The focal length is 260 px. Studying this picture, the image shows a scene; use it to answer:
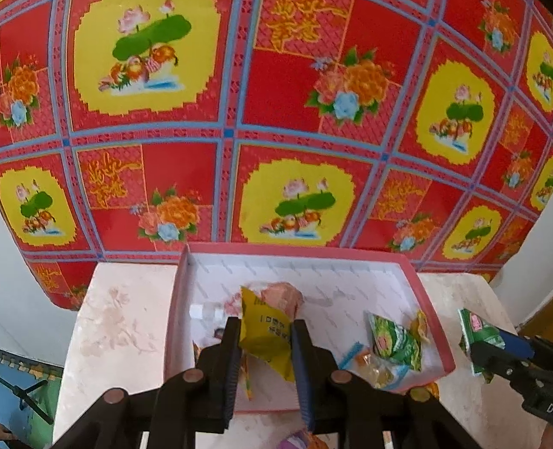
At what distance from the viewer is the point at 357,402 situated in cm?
6.1

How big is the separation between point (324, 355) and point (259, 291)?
190mm

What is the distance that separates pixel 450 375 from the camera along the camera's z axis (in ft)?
0.72

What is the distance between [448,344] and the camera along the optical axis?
218 mm

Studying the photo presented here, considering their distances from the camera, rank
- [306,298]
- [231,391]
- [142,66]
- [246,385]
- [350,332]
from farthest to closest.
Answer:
[306,298] > [350,332] > [246,385] > [142,66] > [231,391]

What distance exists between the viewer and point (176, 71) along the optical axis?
0.531ft

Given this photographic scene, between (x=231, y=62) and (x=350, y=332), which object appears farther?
(x=350, y=332)

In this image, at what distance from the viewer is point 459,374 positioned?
222mm

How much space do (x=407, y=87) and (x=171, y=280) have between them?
30.5 cm

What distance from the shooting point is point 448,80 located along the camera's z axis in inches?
7.20

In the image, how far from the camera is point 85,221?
22.3cm

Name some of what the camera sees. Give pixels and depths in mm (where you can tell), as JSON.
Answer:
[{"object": "pink wrapper", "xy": [283, 296], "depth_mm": 218}, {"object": "green sachet", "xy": [396, 343], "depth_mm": 221}, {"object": "yellow packet", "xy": [268, 336], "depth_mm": 104}, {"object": "pink tray", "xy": [420, 293], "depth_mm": 281}, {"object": "clear candy", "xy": [377, 373]}]

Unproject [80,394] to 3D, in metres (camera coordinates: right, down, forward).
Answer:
(-0.168, 0.139, 0.140)

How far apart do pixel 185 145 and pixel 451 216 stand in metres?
0.33

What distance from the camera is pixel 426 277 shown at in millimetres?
351

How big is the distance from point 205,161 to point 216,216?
0.199 feet

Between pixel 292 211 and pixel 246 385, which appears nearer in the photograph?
pixel 246 385

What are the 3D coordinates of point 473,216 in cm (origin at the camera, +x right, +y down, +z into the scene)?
(28.4, -2.2, 30.0)
